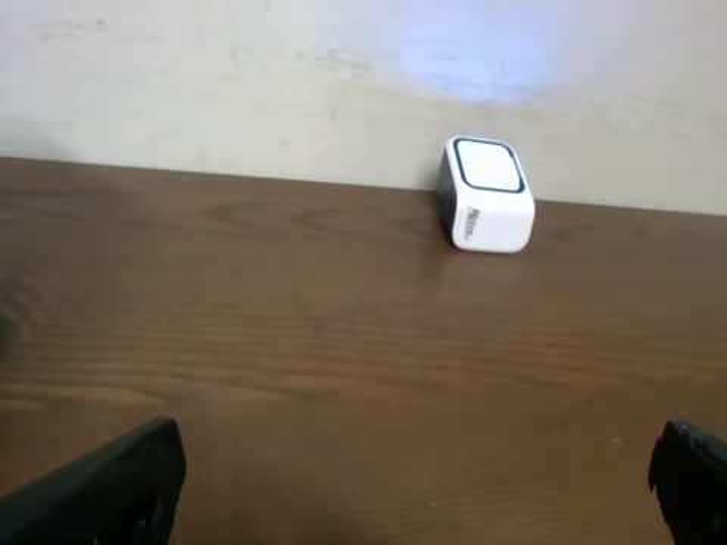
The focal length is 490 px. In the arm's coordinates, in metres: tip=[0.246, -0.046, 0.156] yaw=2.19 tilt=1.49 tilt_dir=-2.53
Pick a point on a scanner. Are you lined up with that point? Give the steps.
Scanner: pixel (488, 194)
Where the gripper would land if lowered straight down: below the picture
Gap right in the picture ≈ 0.092 m
Gap up in the picture ≈ 0.407 m
Picture right, in the arm's axes = (cos(yaw), sin(yaw)) = (cos(2.19), sin(2.19)) = (-0.580, 0.814)
Picture up, in the arm's axes = (-sin(yaw), cos(yaw)) = (-0.814, -0.580)
Move = gap right × picture right + gap up × picture up = 0.092 × (-0.580, 0.814) + 0.407 × (-0.814, -0.580) = (-0.385, -0.161) m
Target = tip + move = (0.246, -0.046) + (-0.385, -0.161) = (-0.139, -0.207) m
Distance to move = √((-0.385)² + (-0.161)²) = 0.417 m
Lined up (within 0.02 m)? 0.417 ≥ 0.02, so no
